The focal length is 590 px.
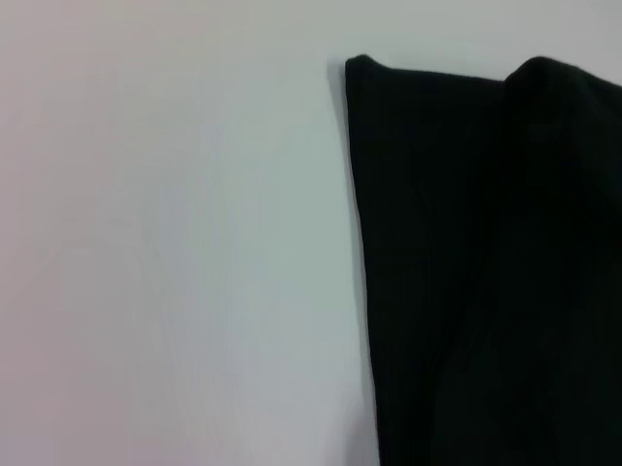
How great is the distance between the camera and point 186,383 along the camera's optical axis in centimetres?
20.4

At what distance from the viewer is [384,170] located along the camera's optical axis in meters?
0.27

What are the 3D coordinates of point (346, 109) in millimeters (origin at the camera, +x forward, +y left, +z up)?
(278, -20, 60)

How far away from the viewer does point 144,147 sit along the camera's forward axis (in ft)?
0.79

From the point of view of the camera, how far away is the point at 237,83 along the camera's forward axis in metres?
0.27

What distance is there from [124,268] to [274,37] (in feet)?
0.46

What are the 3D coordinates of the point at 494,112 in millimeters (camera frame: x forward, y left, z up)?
(296, -94, 62)

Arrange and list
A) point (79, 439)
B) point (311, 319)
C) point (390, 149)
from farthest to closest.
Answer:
1. point (390, 149)
2. point (311, 319)
3. point (79, 439)

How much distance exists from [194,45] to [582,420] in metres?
0.23

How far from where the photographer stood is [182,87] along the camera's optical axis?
0.26 meters

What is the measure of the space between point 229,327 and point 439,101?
156mm

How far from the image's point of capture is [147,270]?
218 mm

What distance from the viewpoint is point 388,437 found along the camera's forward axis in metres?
0.22

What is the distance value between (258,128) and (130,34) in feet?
0.23

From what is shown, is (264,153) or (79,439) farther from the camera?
(264,153)

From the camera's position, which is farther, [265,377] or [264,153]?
[264,153]

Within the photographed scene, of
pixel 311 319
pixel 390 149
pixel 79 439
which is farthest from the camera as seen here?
pixel 390 149

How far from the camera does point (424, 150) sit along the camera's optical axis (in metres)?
0.28

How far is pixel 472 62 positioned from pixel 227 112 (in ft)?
0.46

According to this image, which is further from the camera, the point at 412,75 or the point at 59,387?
the point at 412,75

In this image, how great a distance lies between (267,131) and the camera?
0.854 feet

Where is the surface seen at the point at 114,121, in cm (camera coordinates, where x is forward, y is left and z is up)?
(24.1, 7.7, 4.7)
